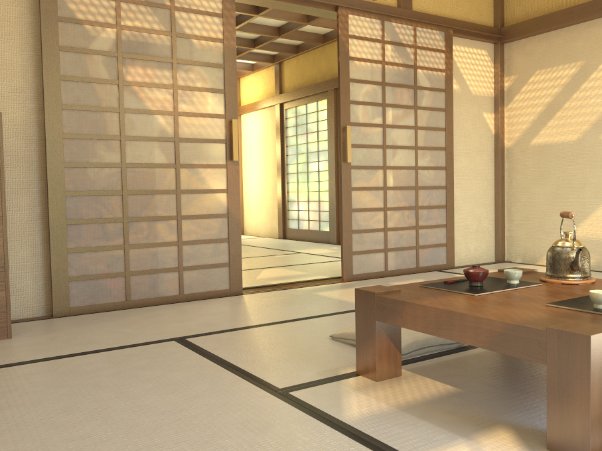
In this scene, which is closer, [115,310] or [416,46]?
[115,310]

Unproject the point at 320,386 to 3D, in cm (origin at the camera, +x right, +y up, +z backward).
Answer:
(8, -61, -224)

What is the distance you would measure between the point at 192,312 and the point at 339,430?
206 centimetres

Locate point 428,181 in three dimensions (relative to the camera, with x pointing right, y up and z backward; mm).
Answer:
(1171, 406, -5394)

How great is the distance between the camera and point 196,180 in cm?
418

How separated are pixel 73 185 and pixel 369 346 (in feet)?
7.69

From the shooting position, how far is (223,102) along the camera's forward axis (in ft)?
14.0

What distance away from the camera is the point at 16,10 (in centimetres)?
362

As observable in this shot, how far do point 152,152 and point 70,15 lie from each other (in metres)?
0.98

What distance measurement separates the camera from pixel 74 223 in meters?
3.74

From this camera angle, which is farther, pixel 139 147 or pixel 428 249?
pixel 428 249

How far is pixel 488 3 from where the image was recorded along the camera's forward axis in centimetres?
590

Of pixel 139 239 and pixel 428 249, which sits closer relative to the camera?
pixel 139 239

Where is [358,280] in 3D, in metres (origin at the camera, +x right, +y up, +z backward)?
(0.48, -0.46, -4.90)

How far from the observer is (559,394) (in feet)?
5.28

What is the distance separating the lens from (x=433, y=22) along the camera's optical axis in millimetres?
5322

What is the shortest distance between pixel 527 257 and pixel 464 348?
137 inches

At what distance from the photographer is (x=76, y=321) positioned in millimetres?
3537

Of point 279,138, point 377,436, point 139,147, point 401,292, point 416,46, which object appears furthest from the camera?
point 279,138

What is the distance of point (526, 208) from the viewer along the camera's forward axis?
5854mm

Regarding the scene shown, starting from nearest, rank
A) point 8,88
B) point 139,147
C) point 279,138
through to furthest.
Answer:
point 8,88
point 139,147
point 279,138

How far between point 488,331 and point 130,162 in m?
2.82

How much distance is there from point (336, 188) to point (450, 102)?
10.3ft
